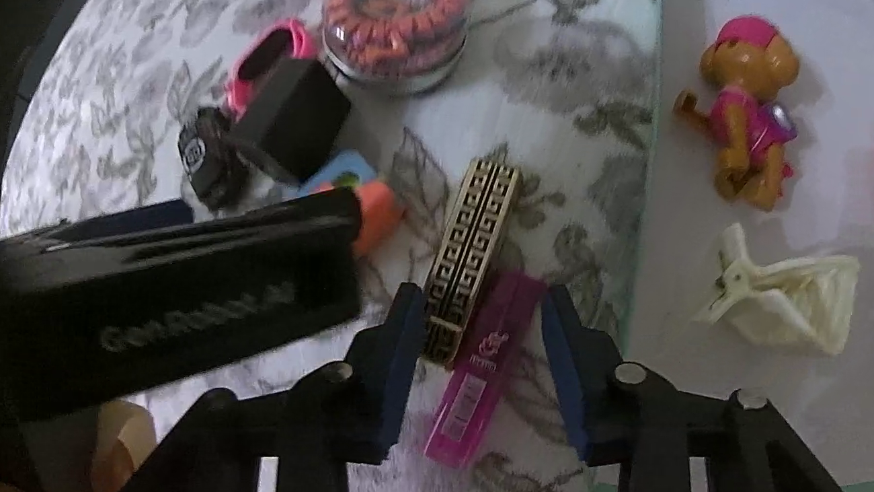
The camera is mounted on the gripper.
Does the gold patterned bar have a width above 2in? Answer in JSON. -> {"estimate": false}
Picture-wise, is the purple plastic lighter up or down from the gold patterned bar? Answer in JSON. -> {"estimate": "down"}
